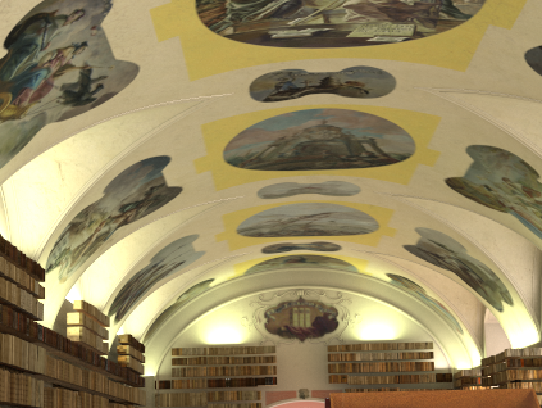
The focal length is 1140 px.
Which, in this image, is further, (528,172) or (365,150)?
(365,150)

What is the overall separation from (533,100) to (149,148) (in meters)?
6.64

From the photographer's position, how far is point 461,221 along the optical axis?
1066 inches

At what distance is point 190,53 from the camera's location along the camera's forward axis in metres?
16.3

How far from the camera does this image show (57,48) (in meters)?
14.1

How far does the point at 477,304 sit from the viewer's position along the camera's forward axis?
35516mm

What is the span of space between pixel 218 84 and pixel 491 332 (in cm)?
1995

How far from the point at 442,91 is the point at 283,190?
8387 millimetres

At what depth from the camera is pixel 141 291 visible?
30925 millimetres

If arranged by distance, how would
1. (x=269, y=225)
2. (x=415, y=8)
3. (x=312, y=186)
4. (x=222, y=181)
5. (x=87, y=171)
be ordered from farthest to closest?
(x=269, y=225)
(x=312, y=186)
(x=222, y=181)
(x=87, y=171)
(x=415, y=8)

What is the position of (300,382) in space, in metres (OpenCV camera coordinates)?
(0.95, 5.85, 37.28)

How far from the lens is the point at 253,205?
2767 cm

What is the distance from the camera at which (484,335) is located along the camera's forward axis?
35505 mm

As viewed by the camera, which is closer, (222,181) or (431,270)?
(222,181)

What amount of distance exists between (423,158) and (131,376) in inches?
505

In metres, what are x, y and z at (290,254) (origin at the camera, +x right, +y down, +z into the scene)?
(0.59, 1.58, 35.58)

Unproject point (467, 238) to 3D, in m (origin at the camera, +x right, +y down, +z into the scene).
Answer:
(4.70, 0.81, 27.48)

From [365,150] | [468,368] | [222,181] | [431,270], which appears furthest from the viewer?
[468,368]

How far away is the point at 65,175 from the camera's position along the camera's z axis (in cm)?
1972

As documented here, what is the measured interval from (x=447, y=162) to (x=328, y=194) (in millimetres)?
5126

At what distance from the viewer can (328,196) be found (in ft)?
89.9

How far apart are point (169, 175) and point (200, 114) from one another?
10.5ft

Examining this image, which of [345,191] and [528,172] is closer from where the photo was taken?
[528,172]
